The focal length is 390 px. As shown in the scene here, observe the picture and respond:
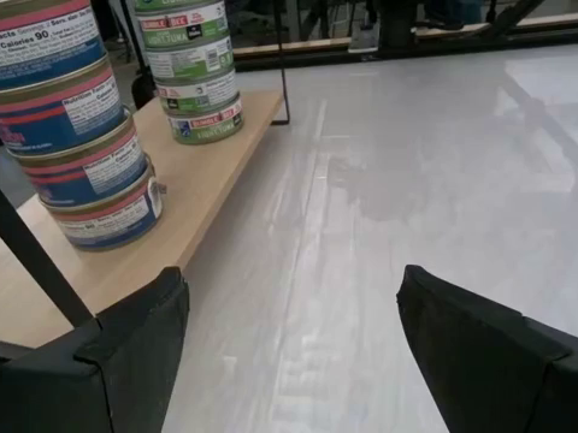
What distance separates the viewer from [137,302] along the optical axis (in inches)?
3.12

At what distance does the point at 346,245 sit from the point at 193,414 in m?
0.173

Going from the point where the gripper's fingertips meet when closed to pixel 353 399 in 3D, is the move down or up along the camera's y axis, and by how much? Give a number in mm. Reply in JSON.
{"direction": "down", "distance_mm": 88}

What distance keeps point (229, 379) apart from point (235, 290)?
0.075 metres

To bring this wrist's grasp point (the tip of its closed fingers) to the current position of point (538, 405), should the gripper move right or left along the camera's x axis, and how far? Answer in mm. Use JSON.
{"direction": "right", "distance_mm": 37}

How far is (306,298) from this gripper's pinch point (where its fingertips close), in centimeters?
18.7

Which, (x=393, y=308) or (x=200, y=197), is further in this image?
(x=200, y=197)

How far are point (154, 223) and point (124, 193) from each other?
0.133 feet

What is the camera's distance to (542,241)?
1.013ft

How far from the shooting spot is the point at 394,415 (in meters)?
0.222

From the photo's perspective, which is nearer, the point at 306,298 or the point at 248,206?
the point at 306,298

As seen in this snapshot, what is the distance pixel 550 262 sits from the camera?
0.293 meters

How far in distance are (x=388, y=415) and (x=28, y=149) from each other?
0.879 feet

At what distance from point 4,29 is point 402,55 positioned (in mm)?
594

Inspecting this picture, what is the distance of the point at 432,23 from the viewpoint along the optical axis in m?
0.689

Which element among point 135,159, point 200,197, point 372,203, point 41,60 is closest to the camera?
point 41,60

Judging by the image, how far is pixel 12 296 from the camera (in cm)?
25.9

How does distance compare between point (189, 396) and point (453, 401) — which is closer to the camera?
point (453, 401)

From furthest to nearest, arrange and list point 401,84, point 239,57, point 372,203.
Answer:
1. point 239,57
2. point 401,84
3. point 372,203

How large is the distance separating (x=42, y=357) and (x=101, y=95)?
0.223 meters

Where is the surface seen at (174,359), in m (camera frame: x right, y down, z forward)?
(-0.027, 0.033, 0.089)

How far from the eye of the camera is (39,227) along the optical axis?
1.057 feet

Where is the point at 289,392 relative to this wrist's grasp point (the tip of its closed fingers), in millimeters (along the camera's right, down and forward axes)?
(-1, 88, 129)

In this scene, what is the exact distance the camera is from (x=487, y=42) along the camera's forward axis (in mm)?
631

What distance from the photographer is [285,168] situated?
0.433 metres

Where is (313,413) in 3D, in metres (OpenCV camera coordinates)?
(0.014, 0.115, 0.228)

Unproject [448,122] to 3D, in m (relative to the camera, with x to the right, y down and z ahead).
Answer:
(0.182, -0.108, 0.464)
